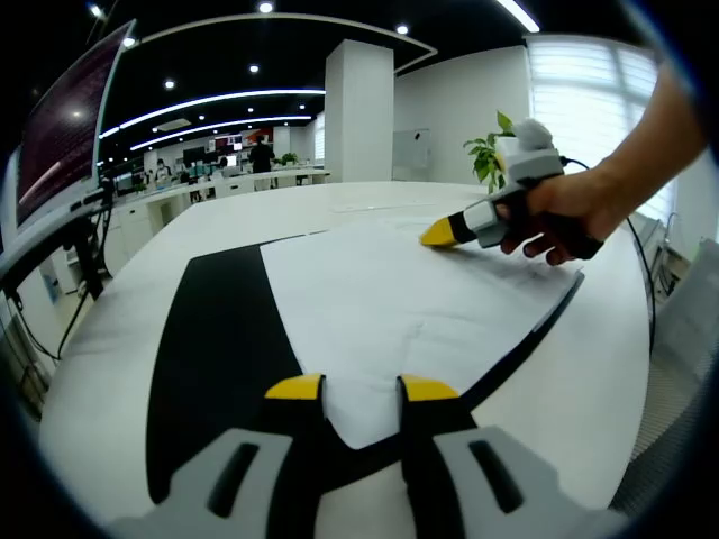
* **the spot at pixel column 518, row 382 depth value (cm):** 11.1
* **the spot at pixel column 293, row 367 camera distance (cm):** 13.0
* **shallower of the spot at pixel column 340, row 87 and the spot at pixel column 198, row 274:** spot at pixel column 198, row 274
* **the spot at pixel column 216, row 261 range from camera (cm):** 26.9
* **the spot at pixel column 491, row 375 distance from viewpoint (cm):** 12.0
